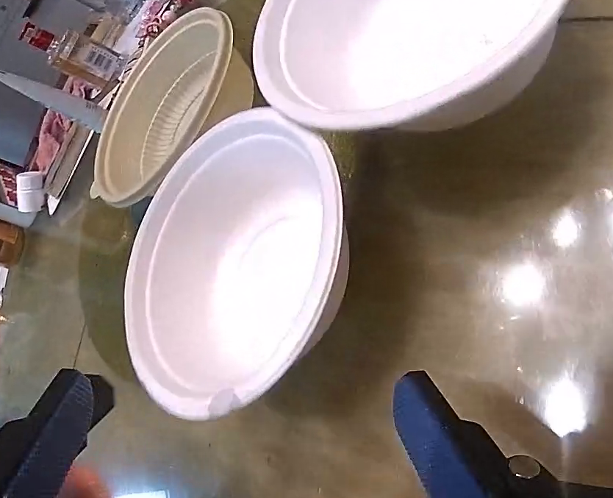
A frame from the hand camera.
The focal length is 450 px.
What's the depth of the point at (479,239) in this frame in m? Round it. about 0.19 m
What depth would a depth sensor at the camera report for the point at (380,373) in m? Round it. about 0.21 m
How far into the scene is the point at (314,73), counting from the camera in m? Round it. about 0.19 m
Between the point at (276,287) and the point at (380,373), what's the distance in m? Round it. about 0.06 m
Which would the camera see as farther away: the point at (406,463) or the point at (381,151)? the point at (381,151)
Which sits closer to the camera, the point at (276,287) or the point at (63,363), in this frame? the point at (276,287)
